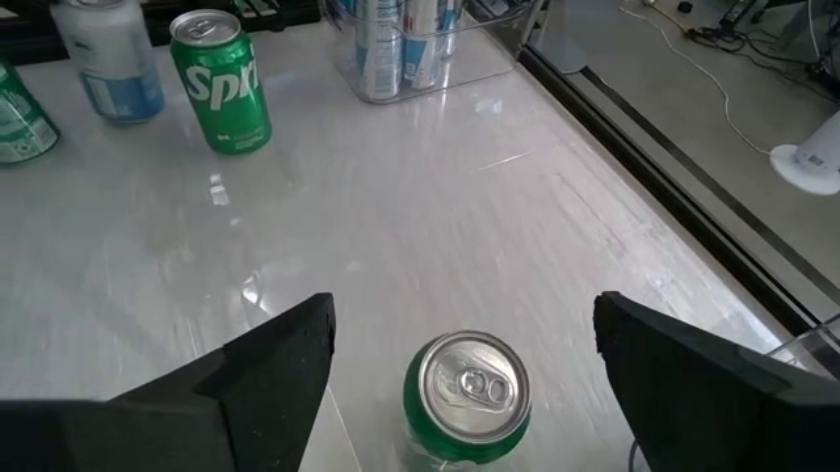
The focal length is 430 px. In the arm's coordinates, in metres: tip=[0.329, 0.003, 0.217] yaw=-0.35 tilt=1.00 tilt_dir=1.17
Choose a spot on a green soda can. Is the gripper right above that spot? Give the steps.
Green soda can: pixel (467, 384)
Spot straight below the gripper: (431, 417)
Error right in the picture ≈ 0.018 m
Error up in the picture ≈ 0.015 m
Picture right, in the arm's axes = (cos(yaw), sin(yaw)) = (cos(-0.35), sin(-0.35)) = (0.939, -0.343)
Picture up, in the arm's axes = (-sin(yaw), cos(yaw)) = (0.343, 0.939)
Move = error right * picture right + error up * picture up = 0.018 * (0.939, -0.343) + 0.015 * (0.343, 0.939) = (0.022, 0.008) m
Goal = tip + move = (0.329, 0.003) + (0.022, 0.008) = (0.351, 0.011) m
Distance to move = sqrt(0.022^2 + 0.008^2) = 0.023 m
Lined up (within 0.02 m)? 0.023 >= 0.02, so no
